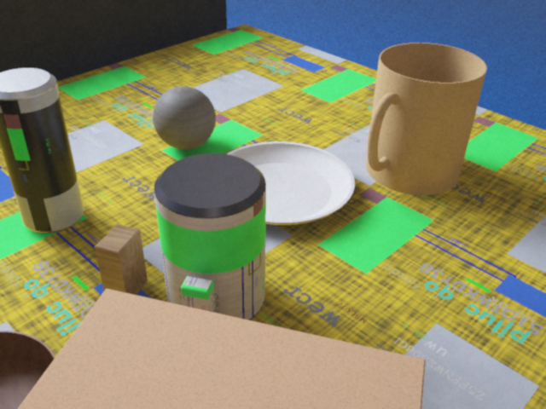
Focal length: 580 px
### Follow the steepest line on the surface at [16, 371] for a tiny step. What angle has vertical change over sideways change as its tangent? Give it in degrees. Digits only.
0

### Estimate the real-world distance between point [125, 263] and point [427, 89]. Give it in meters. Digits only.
0.291

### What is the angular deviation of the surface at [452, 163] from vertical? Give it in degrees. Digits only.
1

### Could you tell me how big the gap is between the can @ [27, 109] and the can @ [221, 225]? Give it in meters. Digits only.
0.120

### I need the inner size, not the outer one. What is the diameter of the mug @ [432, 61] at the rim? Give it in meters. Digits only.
0.095

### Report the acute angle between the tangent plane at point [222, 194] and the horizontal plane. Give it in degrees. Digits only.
0

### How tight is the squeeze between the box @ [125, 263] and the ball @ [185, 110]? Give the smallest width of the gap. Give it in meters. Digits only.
0.177

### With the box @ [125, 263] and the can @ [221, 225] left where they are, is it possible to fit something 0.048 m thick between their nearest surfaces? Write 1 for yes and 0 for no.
0

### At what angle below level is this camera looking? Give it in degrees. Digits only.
36

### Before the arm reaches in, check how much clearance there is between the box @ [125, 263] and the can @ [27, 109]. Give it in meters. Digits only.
0.083

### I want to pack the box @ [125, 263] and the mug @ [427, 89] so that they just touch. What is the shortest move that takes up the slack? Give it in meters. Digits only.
0.222

